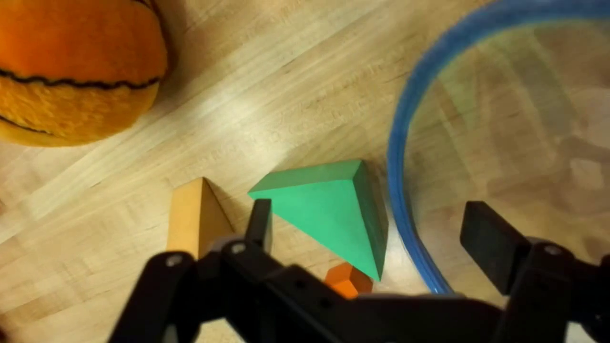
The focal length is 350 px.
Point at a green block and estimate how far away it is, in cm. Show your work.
Pixel: (320, 194)
Edge pixels: (313, 237), (363, 162)
Span in pixels = sqrt((363 - 313)**2 + (237 - 162)**2) = 90 px
Real span ~ 5.9 cm
Distance from the camera = focal length * real span / span in pixels = 350 * 5.9 / 90 = 22.9 cm
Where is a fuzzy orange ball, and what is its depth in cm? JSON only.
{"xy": [83, 54], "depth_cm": 18.7}
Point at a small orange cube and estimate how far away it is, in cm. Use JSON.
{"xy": [350, 282], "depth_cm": 24.1}
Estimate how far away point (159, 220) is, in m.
0.318
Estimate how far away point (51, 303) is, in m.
0.422
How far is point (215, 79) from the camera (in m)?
0.255
